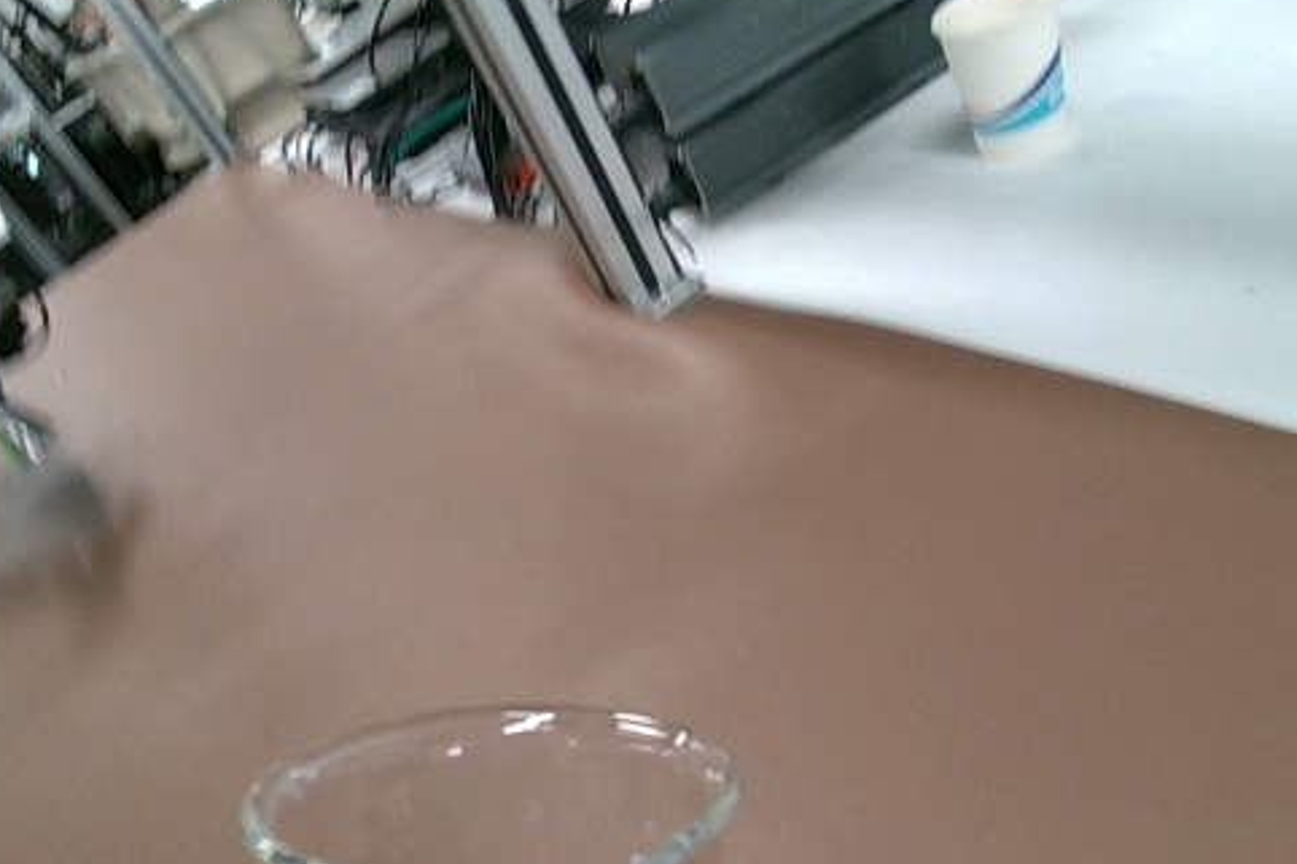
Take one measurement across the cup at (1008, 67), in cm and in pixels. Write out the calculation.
True size ≈ 5.8 cm
Edges: (954, 72), (1062, 63)
Apparent size = √((1062 − 954)² + (72 − 63)²) = 108 px
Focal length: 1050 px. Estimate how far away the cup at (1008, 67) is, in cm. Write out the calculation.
Depth = focal length × true size ÷ apparent size = 1050 × 5.8 ÷ 108 = 56.4 cm
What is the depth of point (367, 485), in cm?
64.9
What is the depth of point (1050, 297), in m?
0.506
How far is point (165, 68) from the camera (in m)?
1.468
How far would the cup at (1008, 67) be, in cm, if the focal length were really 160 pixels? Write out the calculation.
Depth = focal length × true size ÷ apparent size = 160 × 5.8 ÷ 108 = 8.6 cm
